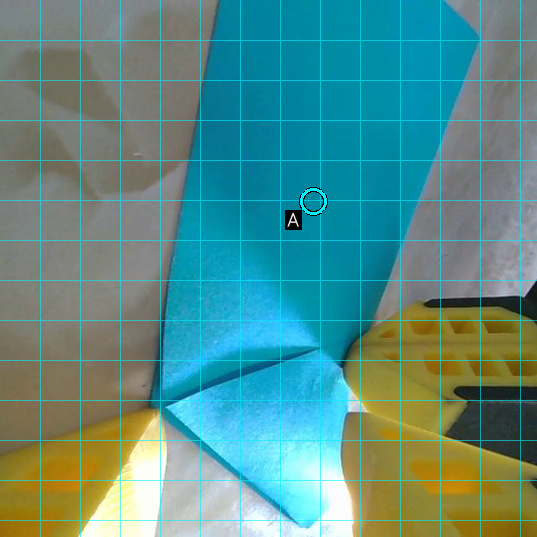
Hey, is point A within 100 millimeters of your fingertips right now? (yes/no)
yes

